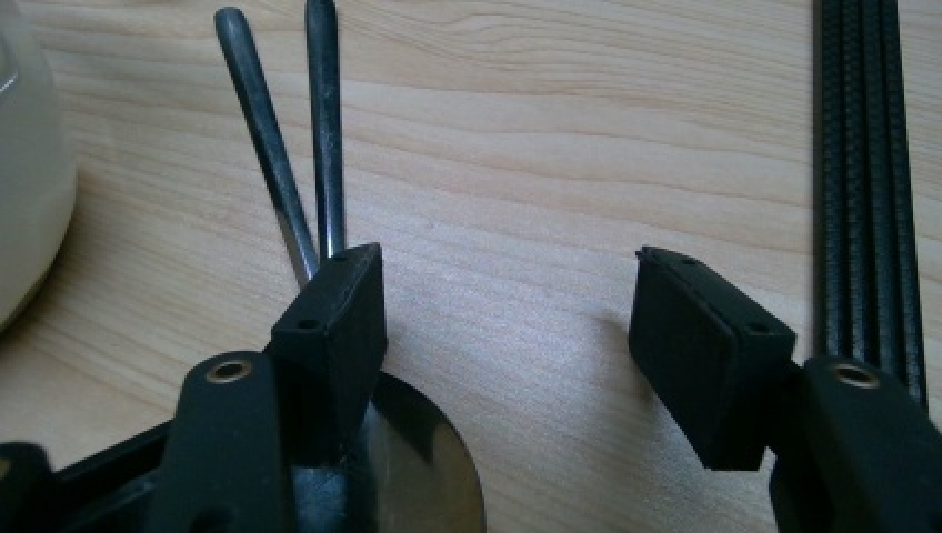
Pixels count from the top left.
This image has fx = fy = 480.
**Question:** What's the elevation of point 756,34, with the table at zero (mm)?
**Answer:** 0mm

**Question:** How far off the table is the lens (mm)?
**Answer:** 102mm

